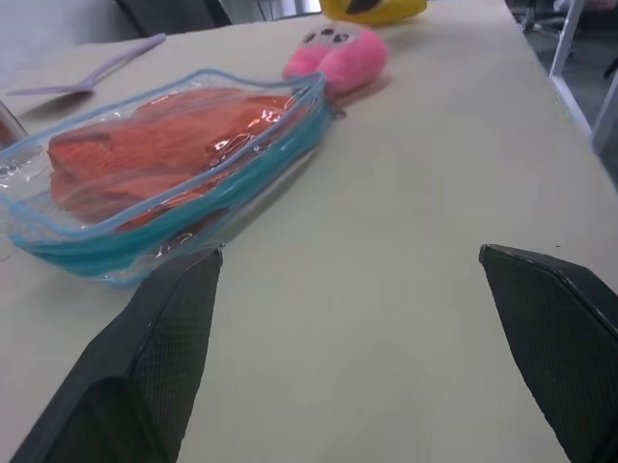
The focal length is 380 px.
**Question:** What is the direct line distance between the surface at (205,318) and the surface at (506,267) in inches? Answer in JSON.
**Answer:** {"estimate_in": 2.8}

**Question:** What's the depth to the surface at (102,91) in inches? Answer in JSON.
**Answer:** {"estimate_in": 22.6}

**Question:** the camera and the surface at (193,352) less than 2 inches apart? Answer in JSON.
**Answer:** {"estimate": false}

**Question:** Please compute the straight-line distance between the surface at (102,91) and the surface at (193,352). Answer in inches. Answer in JSON.
**Answer:** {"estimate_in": 24.5}

**Question:** Find the depth of the surface at (81,207). Answer in inches. Answer in JSON.
**Answer:** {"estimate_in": 10.2}

**Question:** How much distance lies between the surface at (81,207) and the surface at (183,380), point to point in inches? Answer in JSON.
**Answer:** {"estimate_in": 9.2}

**Question:** Where along the depth axis is the surface at (183,380), counting from the camera in inches? Answer in JSON.
**Answer:** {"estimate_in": 2.8}

**Question:** Please identify which of the surface at (132,159) and the surface at (506,267) is nearest the camera. Answer in JSON.
**Answer:** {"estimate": "surface at (506,267)"}

